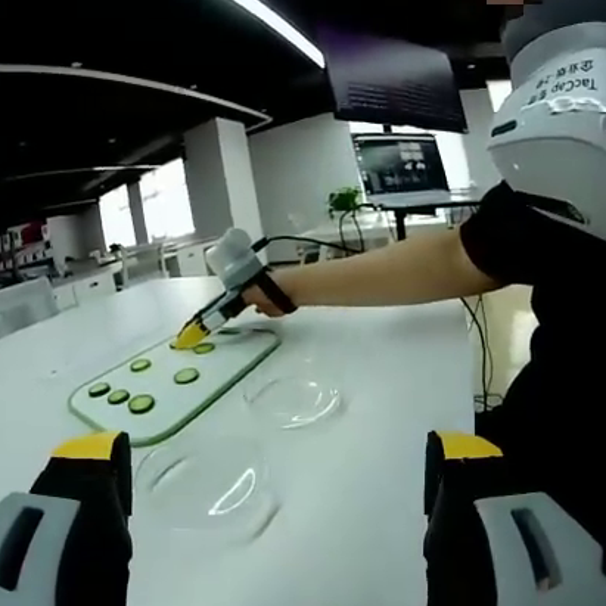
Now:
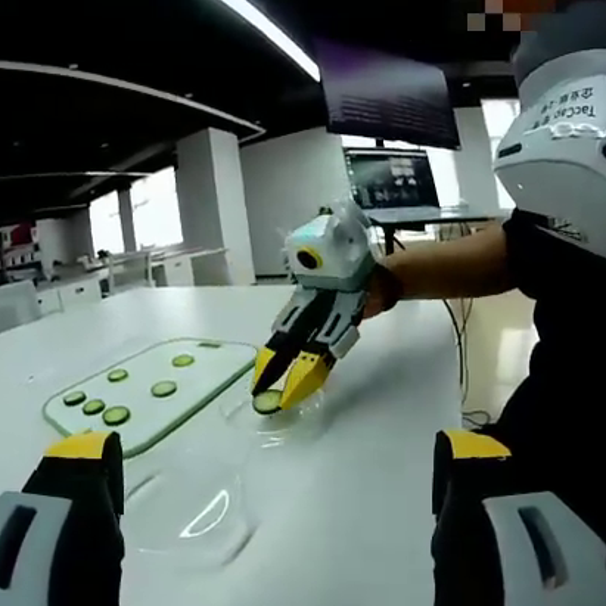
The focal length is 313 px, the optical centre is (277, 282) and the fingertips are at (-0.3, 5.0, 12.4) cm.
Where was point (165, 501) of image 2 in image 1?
[194, 482]
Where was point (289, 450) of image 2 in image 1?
[311, 430]
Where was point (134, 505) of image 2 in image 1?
[164, 486]
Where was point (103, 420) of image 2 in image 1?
[129, 409]
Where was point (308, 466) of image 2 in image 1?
[330, 444]
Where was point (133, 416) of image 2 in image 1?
[158, 403]
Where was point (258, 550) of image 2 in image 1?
[283, 526]
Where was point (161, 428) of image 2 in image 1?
[186, 413]
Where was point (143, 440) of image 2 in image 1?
[169, 425]
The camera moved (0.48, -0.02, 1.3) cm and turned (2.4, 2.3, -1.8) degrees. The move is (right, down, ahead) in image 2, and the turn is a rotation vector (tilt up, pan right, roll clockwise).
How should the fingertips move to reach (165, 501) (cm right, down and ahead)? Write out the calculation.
Same point in image 1: (194, 482)
Lens distortion: too large to triangulate
Depth by eye ≈ 17.8 cm
Right of the camera ≈ -8.2 cm
Down from the camera ≈ 16.2 cm
Offset = (right, down, depth) - fingertips = (-8.2, 16.2, 17.8) - (-0.3, 5.0, 12.4) = (-7.9, 11.2, 5.4) cm
If I closed now, would that point be between the fingertips? no
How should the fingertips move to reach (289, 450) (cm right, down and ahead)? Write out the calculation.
Same point in image 1: (311, 430)
Lens distortion: too large to triangulate
Depth by eye ≈ 23.5 cm
Right of the camera ≈ 1.1 cm
Down from the camera ≈ 14.1 cm
Offset = (right, down, depth) - fingertips = (1.1, 14.1, 23.5) - (-0.3, 5.0, 12.4) = (1.4, 9.1, 11.1) cm
If I closed now, would that point be between the fingertips? no
